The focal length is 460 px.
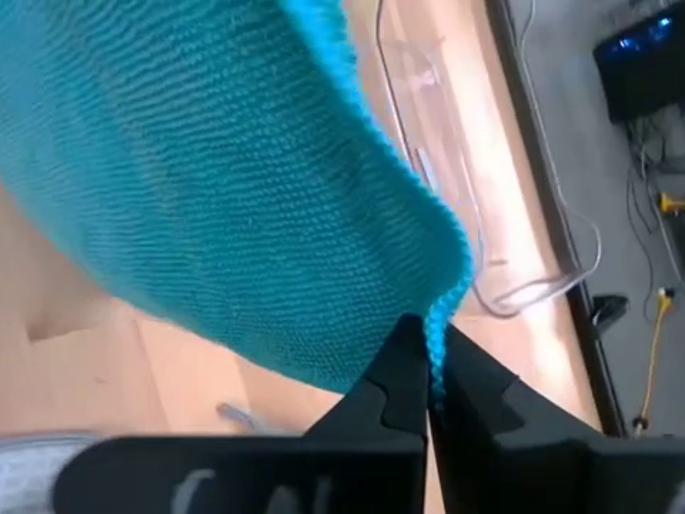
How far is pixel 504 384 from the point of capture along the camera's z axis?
0.224 ft

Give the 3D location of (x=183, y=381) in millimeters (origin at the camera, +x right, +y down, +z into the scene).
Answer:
(-92, 73, 279)

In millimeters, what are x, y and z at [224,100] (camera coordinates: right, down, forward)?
(-25, -34, 102)

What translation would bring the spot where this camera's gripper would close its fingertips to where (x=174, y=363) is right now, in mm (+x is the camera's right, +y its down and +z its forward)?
(-118, 44, 171)

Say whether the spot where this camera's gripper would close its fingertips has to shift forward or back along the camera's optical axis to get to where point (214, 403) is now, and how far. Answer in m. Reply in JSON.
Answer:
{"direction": "forward", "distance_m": 0.180}

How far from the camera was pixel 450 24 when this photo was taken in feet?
1.548

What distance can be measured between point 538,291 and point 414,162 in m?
0.209

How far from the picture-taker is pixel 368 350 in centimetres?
10.8

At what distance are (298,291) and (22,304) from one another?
0.200 metres

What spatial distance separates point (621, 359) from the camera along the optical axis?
7.242ft

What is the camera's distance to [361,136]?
93 millimetres

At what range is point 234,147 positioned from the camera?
0.349 feet

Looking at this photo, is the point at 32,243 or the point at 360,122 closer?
the point at 360,122

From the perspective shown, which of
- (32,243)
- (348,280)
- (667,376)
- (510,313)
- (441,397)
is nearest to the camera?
(441,397)

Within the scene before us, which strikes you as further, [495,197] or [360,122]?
[495,197]

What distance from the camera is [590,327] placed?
505 mm

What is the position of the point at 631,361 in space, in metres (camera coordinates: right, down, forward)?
(1.498, 0.545, 2.257)

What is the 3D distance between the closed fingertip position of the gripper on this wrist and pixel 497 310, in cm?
36.5

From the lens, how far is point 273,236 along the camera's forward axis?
11.1 centimetres

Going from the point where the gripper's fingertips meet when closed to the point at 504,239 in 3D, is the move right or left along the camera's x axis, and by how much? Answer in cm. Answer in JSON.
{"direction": "right", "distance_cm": 14.8}

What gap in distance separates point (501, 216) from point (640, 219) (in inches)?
103.56

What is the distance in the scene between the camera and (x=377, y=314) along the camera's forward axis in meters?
0.105

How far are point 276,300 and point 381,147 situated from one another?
0.156 feet

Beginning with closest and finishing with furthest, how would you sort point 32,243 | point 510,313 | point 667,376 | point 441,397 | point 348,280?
point 441,397, point 348,280, point 32,243, point 510,313, point 667,376

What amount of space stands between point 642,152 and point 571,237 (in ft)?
9.043

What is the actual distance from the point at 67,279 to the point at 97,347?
1.55 inches
